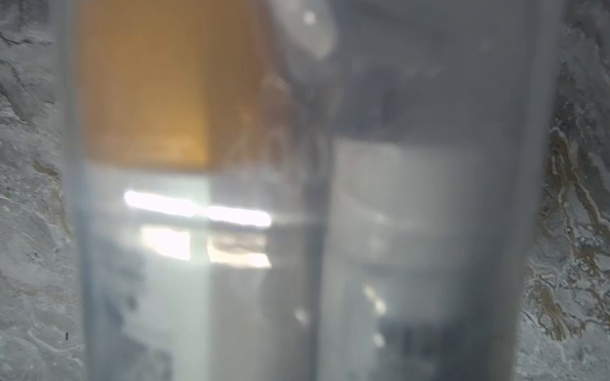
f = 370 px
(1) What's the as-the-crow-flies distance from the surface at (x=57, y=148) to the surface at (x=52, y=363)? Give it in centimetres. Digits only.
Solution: 15.8
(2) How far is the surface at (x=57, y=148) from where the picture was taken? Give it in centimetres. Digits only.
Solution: 28.8
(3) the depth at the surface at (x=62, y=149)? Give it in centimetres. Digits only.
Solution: 28.7
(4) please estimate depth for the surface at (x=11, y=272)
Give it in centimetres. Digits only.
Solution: 30.1
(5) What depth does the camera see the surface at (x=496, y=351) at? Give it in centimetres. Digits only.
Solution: 23.3
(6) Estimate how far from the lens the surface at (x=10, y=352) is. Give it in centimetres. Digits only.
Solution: 30.5
